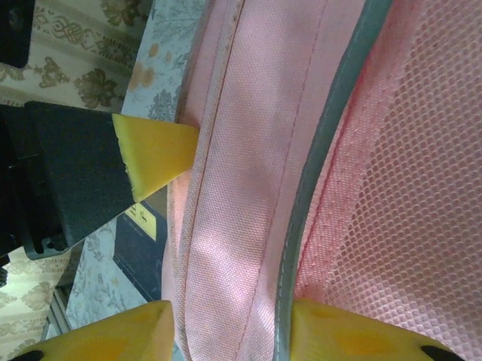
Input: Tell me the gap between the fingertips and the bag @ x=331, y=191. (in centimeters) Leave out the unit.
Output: 5.4
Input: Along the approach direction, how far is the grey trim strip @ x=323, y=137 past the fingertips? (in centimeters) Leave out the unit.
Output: 2.3
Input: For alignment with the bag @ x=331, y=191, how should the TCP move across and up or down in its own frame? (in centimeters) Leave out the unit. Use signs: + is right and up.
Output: 3.7, 2.5
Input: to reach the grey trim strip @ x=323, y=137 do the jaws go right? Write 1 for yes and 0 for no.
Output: 1
